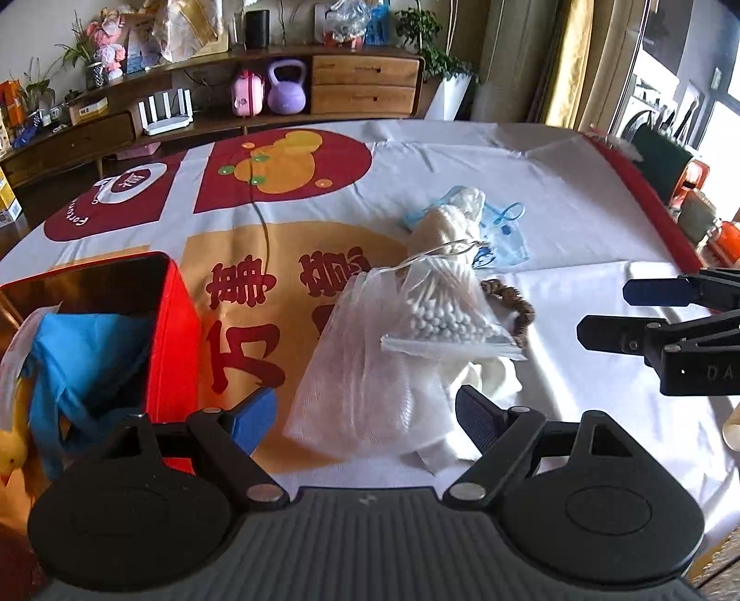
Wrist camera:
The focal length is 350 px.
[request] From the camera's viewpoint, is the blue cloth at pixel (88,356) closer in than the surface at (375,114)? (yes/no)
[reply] yes
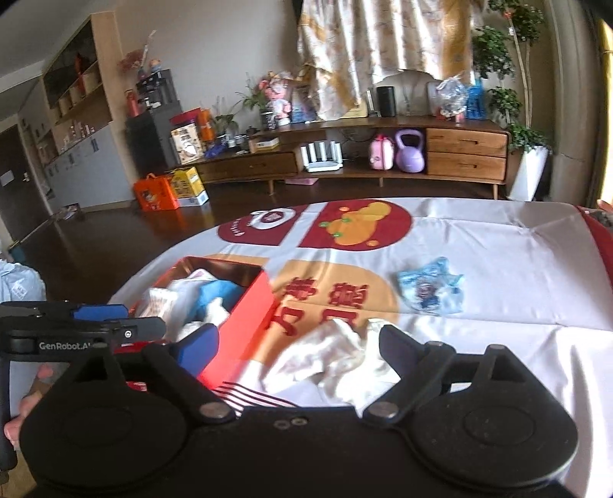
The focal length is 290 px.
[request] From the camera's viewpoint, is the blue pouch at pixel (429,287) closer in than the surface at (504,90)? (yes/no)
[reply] yes
